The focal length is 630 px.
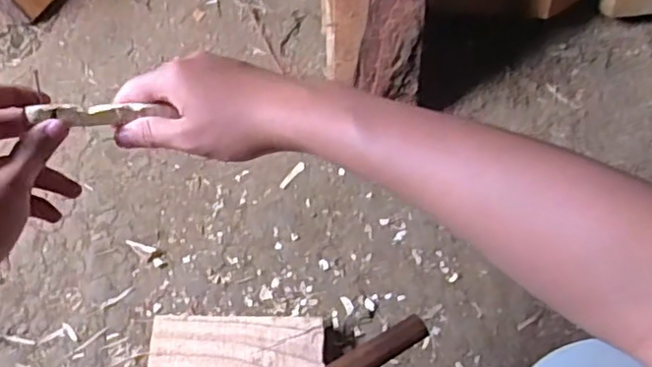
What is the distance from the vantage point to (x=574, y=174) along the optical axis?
12.08 inches

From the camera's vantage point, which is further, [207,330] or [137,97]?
[207,330]

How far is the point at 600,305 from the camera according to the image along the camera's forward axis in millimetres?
288

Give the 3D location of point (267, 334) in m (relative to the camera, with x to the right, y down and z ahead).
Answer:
(-0.066, 0.171, 0.706)

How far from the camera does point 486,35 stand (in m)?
0.943

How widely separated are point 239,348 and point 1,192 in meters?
0.384

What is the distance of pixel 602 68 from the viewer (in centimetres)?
93.8

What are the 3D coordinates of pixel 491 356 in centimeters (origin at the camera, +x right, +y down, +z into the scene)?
(19.2, 20.1, 72.6)

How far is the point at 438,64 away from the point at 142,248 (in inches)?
20.65

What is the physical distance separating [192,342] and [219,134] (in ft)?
1.209

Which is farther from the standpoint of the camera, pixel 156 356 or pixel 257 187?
pixel 257 187

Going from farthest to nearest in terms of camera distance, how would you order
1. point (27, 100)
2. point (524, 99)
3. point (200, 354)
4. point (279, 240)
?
1. point (524, 99)
2. point (279, 240)
3. point (200, 354)
4. point (27, 100)

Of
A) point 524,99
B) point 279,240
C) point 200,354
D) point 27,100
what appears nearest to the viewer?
point 27,100

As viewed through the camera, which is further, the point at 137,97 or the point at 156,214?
the point at 156,214

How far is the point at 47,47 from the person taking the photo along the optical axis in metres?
0.979

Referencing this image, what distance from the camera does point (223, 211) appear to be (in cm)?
83.2

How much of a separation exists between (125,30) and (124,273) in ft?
1.339

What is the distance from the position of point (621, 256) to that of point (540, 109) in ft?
2.172

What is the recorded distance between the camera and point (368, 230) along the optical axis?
0.811 metres

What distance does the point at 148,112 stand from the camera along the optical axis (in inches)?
17.71

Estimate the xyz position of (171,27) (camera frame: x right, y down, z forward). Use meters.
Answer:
(-0.241, -0.243, 0.983)

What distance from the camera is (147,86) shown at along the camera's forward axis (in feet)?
1.421

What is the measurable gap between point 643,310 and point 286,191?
0.604 metres
